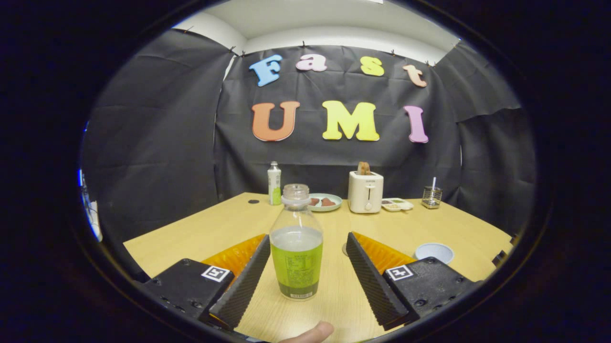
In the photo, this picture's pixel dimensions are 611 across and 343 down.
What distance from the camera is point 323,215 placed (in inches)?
21.86

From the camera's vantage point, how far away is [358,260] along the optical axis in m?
0.10

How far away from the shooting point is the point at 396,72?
782mm

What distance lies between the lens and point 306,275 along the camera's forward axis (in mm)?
136

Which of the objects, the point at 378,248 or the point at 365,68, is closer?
the point at 378,248

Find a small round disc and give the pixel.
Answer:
[344,248]

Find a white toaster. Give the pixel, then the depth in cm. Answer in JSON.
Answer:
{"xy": [365, 191], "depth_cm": 55.0}

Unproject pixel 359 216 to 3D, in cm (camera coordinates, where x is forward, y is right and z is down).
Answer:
(53.7, 18.5, 17.9)

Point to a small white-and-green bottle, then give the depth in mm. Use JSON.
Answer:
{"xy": [274, 183], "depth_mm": 683}

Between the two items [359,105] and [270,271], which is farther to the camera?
[359,105]

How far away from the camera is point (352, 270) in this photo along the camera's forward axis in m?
0.23

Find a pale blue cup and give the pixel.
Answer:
[434,251]

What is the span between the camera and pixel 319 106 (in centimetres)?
87.3

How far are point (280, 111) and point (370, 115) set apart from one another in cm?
56.8

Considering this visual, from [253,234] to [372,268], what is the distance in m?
0.38

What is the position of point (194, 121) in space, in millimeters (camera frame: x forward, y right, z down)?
(687, -710, -374)

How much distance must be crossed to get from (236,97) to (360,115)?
0.86 m

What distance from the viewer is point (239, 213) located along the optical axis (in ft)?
1.77

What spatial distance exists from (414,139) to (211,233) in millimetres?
1155

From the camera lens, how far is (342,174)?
87.2 centimetres

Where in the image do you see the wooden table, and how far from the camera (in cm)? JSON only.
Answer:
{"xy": [200, 233], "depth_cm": 32.0}

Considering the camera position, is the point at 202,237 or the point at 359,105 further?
the point at 359,105

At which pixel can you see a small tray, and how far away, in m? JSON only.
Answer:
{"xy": [397, 204], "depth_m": 0.612}
